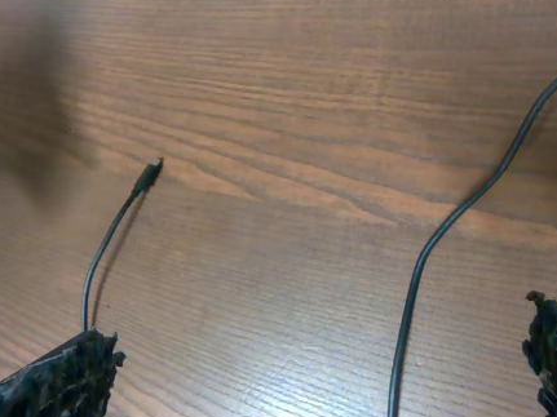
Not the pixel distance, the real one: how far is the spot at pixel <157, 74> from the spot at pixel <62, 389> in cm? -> 34cm.
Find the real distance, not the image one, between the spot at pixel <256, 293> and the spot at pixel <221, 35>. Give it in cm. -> 22cm.
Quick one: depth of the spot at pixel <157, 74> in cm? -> 38cm.
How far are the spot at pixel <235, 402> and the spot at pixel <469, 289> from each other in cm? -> 17cm.
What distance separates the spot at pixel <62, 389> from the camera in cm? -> 8cm.
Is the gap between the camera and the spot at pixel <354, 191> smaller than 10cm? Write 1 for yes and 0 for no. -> 0
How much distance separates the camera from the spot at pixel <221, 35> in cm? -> 36cm.
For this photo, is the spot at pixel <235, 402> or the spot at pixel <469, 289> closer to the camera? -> The spot at pixel <469, 289>.
